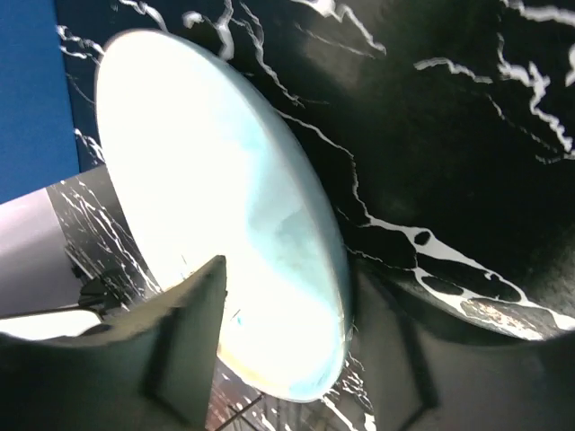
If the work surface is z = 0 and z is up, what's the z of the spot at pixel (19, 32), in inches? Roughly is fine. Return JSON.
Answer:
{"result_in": 1}
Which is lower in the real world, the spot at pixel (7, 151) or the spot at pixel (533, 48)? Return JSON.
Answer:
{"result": "spot at pixel (533, 48)"}
